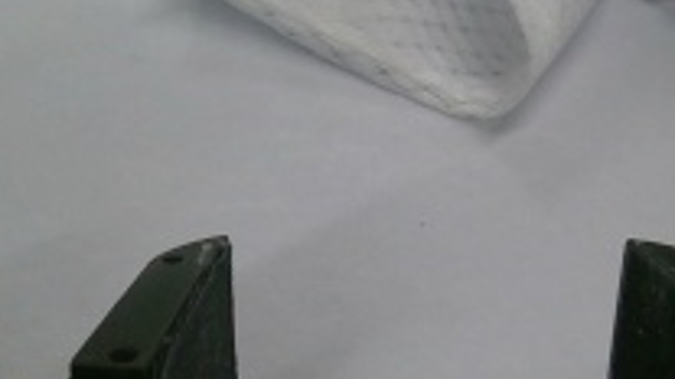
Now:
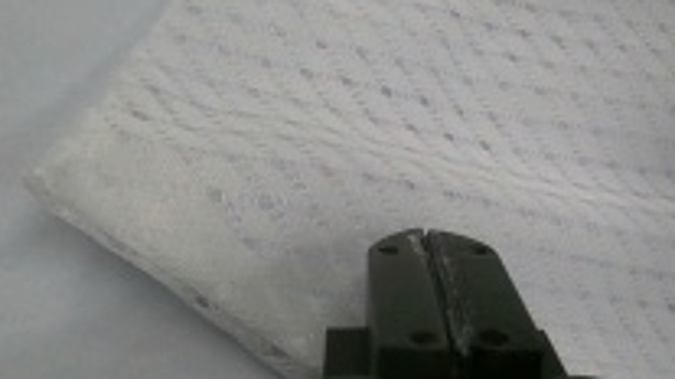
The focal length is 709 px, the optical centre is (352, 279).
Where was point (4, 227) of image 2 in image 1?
[173, 66]
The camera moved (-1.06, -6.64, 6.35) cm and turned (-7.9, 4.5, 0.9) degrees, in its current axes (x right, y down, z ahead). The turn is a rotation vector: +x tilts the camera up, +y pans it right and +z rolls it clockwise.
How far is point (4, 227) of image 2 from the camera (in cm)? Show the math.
Same point in image 1: (173, 66)
Lens distortion: small
With the camera's turn undone = (173, 66) rotated by (7.9, -4.5, -0.9) degrees = (96, -49)
Disparity in y = -49 - 227 = -276 px
Pixels from centre = -49 - 279 = -328 px
Depth = (focal length * move down - pixels from centre * move ahead) / disparity = (709 * (-6.64) - (-328) * 6.35) / (-276) = (-4707.76 - (-2082.8)) / (-276) = -2624.96 / (-276) = 9.5 cm
